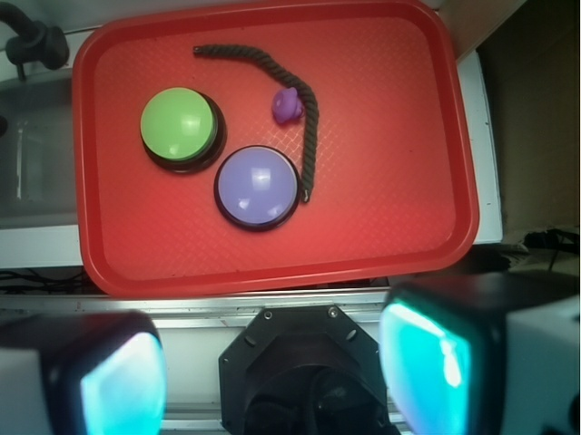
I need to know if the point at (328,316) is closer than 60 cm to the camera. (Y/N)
Y.
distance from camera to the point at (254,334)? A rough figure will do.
Around 27 cm.
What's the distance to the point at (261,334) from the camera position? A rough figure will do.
Around 27 cm.
